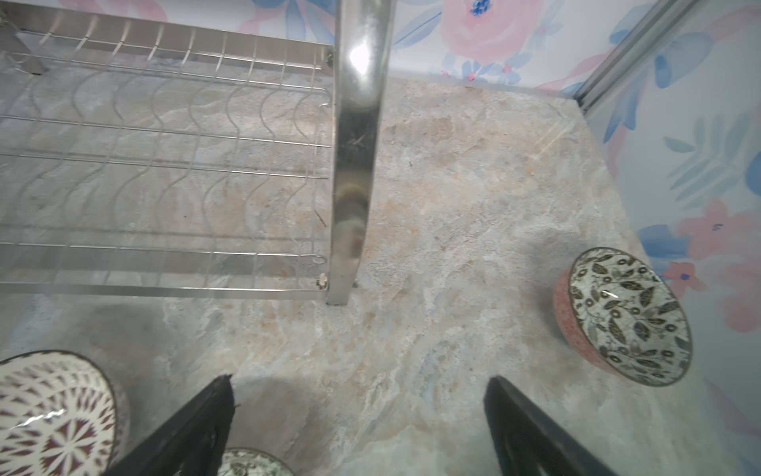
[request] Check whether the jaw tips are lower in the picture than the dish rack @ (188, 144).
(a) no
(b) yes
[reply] (b)
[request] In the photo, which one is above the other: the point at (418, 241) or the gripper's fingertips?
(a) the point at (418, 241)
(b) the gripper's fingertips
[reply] (a)
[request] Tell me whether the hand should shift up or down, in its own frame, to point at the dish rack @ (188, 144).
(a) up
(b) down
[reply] (a)
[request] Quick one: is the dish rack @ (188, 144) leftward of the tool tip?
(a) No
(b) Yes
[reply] (b)
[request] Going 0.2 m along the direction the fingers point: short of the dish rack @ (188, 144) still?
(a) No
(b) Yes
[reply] (b)
